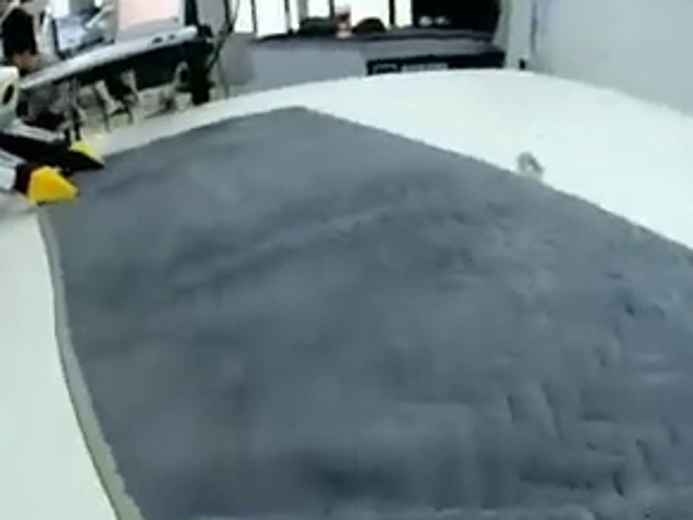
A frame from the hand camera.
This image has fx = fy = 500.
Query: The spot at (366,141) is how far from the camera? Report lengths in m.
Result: about 0.48 meters
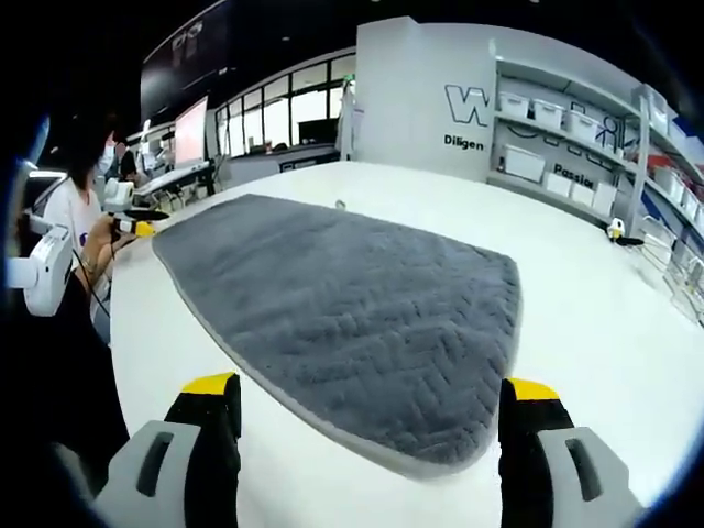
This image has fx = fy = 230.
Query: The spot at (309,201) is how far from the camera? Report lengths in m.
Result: about 0.53 meters
